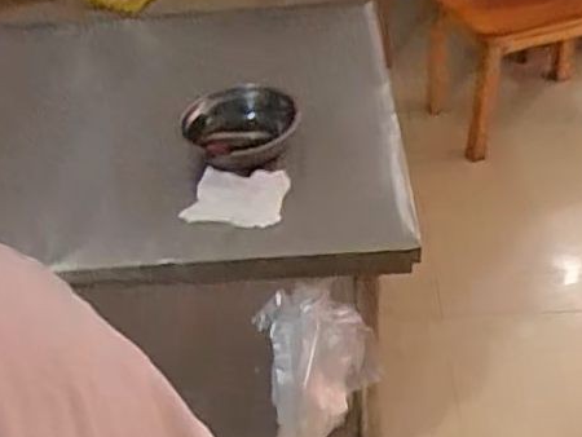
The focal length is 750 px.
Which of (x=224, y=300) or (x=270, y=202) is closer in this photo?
(x=270, y=202)

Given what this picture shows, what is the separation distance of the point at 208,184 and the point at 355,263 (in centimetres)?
29.3

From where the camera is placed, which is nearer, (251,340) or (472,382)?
(251,340)

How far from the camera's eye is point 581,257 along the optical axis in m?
2.169

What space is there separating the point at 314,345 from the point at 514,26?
1.896 metres

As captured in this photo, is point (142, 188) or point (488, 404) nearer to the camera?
point (142, 188)

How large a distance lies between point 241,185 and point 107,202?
0.363 m

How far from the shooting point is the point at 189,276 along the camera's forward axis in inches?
43.49

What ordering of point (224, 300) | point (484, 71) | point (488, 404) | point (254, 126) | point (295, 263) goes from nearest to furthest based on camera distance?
point (295, 263) < point (254, 126) < point (224, 300) < point (488, 404) < point (484, 71)

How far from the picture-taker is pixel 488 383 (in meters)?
1.998

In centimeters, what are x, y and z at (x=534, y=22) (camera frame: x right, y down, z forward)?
(85.2, -68.5, 263.1)

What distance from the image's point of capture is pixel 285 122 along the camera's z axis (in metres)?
1.309

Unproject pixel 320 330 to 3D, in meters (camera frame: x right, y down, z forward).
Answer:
(0.046, 0.177, 1.187)

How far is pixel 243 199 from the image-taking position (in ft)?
3.865

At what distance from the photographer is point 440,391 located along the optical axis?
187.1cm

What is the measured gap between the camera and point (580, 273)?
214.3 centimetres

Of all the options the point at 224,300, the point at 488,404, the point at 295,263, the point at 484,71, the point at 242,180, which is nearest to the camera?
the point at 295,263

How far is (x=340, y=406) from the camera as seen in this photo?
4.210 ft

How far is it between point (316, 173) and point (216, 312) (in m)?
0.533

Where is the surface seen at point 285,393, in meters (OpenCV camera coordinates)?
(-0.010, 0.287, 1.230)

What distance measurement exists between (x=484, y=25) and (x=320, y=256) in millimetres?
1950

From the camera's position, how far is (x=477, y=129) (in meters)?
2.555

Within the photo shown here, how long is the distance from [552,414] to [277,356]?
1194 mm
